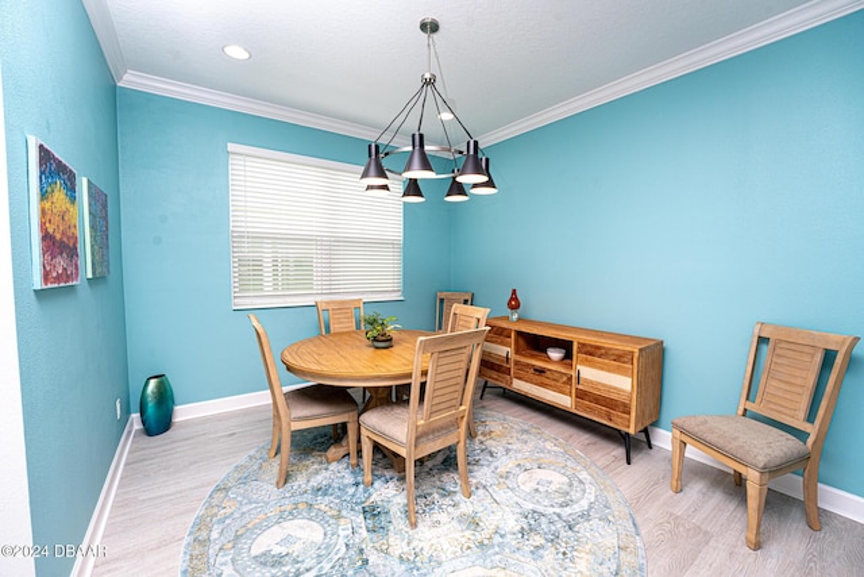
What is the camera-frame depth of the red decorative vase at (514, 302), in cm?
352.4
